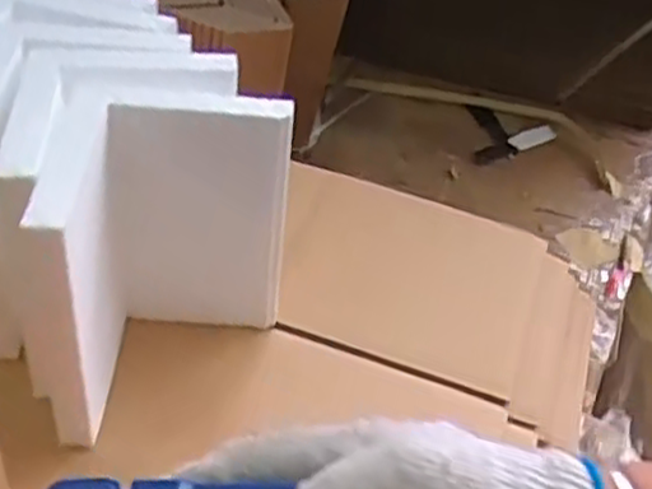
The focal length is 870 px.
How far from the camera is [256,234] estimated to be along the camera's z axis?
19.74 inches

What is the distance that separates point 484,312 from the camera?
0.726m

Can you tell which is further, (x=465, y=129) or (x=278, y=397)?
(x=465, y=129)

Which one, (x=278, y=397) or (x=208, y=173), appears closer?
(x=208, y=173)

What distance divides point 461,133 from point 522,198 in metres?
0.107

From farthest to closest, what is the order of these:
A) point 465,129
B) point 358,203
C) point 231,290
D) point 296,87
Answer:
point 465,129 > point 296,87 > point 358,203 > point 231,290

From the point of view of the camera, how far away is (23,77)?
0.462 m

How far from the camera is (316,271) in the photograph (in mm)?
754

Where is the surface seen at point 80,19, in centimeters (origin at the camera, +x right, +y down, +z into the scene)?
(-14.3, -13.1, 50.3)

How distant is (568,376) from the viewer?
0.734 m

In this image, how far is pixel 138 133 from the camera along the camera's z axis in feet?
1.492

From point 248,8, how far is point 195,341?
292 mm

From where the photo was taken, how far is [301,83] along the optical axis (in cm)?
80.4

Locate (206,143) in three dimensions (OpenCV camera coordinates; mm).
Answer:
(-62, -53, 455)

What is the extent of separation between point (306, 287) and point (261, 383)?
0.207 m

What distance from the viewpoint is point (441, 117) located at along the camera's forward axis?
927mm

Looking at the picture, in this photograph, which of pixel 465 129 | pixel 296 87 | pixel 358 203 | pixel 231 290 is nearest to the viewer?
pixel 231 290

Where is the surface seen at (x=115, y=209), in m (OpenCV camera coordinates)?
(-0.119, -0.020, 0.487)

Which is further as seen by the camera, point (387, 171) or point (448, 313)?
point (387, 171)

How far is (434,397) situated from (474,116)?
453 millimetres

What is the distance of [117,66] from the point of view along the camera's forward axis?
47.4 cm

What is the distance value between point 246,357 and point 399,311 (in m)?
0.220

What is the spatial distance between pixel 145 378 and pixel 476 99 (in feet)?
1.763
